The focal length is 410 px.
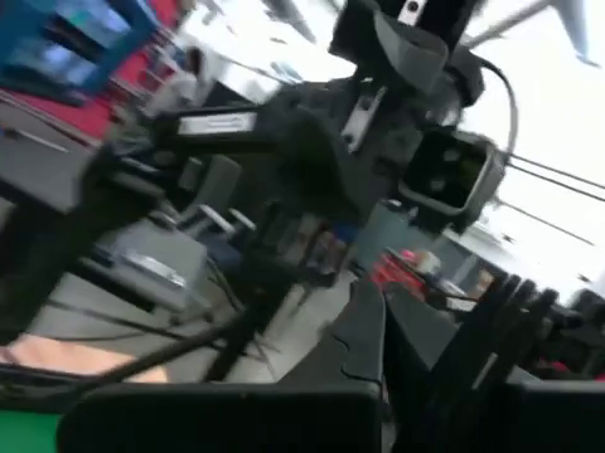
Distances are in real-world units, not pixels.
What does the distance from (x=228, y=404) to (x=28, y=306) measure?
61.8cm

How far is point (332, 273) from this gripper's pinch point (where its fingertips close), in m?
0.135

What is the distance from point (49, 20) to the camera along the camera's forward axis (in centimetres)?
97.9

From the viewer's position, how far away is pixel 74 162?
48.11 inches

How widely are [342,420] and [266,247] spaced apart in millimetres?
204

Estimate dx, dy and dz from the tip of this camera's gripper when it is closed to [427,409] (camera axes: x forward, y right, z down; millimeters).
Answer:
(-45, 0, 9)

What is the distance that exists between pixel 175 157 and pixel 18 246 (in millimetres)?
697

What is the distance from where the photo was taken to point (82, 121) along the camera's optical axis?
6.981 ft

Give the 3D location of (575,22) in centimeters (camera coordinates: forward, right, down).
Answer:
(184.7, 131.8, -99.2)

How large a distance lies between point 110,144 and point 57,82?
0.951 m

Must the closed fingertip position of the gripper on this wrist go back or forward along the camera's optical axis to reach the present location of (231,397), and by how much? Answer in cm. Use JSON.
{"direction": "back", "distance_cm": 7.3}

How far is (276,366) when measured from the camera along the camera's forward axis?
3.334 metres

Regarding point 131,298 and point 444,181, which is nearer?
point 444,181

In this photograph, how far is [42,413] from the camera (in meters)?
0.621

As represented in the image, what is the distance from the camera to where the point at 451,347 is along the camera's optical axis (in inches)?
2.55

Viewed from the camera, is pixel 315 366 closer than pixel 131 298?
Yes

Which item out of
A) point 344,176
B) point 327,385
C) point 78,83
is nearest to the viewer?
point 327,385

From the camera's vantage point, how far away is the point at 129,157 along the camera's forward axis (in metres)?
0.455

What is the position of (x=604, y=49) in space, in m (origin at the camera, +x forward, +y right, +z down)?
(1.910, 1.519, -0.895)

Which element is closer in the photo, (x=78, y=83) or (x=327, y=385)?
(x=327, y=385)

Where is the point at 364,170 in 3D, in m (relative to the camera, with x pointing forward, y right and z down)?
(0.230, 0.036, -0.032)

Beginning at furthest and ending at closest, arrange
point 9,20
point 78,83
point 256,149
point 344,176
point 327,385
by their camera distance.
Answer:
point 78,83 > point 9,20 > point 256,149 > point 344,176 > point 327,385

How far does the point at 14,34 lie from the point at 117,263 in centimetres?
53.8

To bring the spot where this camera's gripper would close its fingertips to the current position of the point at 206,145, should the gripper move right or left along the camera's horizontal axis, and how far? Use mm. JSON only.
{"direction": "left", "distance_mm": 117}

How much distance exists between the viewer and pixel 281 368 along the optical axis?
3.382 m

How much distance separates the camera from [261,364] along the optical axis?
325.7 cm

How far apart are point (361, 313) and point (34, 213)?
1.033 m
